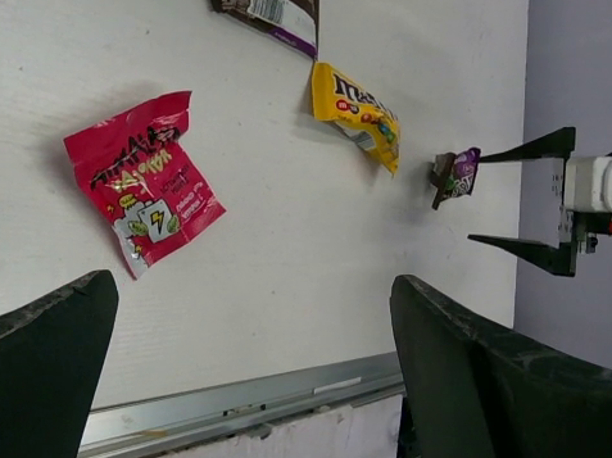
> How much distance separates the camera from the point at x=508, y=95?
around 76.6 cm
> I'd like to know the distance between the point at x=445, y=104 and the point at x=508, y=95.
around 19.6 cm
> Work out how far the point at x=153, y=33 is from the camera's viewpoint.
around 32.7 cm
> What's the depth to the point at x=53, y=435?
around 10.6 cm
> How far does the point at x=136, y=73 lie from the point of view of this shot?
around 31.9 cm
